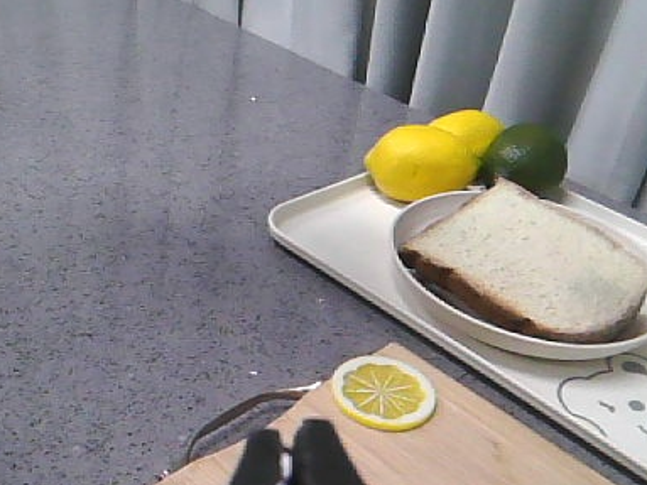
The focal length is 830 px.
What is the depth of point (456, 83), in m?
0.87
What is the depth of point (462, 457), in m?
0.43
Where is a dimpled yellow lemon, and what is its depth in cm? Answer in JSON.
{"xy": [414, 163], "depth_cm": 65.8}
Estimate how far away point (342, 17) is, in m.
0.93
